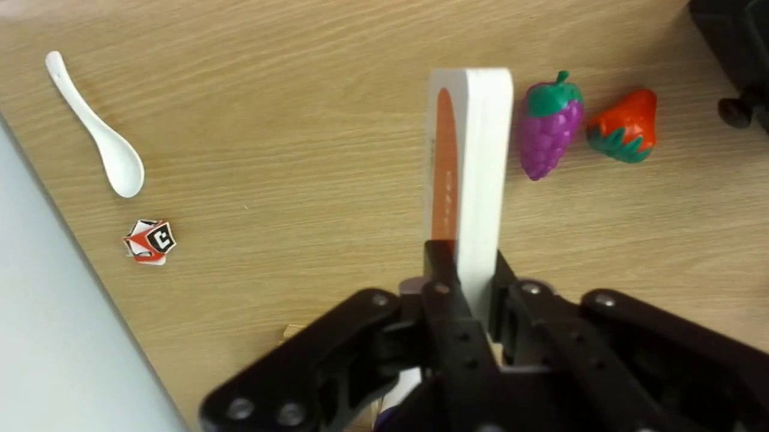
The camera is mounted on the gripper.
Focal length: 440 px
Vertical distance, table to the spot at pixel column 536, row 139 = 4.3 cm
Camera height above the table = 35.6 cm
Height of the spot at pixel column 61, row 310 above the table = 4.2 cm
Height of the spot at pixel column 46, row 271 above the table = 3.3 cm
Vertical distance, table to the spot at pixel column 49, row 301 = 4.7 cm
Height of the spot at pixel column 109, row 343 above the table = 1.6 cm
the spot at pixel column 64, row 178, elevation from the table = 0.0 cm
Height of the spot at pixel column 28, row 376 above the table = 10.4 cm
